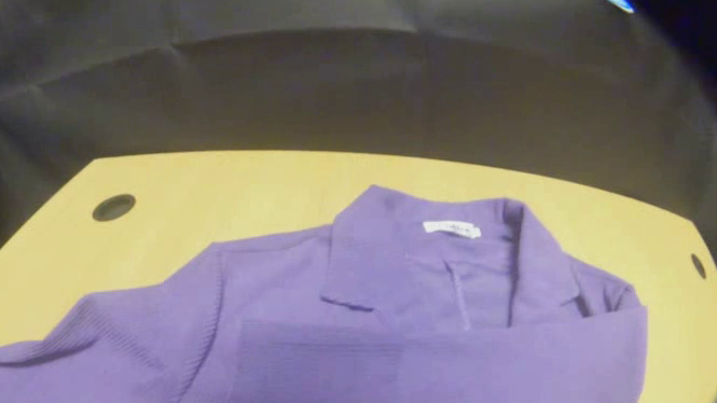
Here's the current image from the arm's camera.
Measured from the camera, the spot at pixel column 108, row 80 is 16 inches away.
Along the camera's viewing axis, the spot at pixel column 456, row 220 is 12 inches out.
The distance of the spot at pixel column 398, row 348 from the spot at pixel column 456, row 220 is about 6 inches.
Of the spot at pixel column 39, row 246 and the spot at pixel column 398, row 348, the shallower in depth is the spot at pixel column 398, row 348.
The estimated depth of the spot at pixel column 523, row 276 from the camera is 10 inches.
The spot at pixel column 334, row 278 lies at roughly 10 inches from the camera.
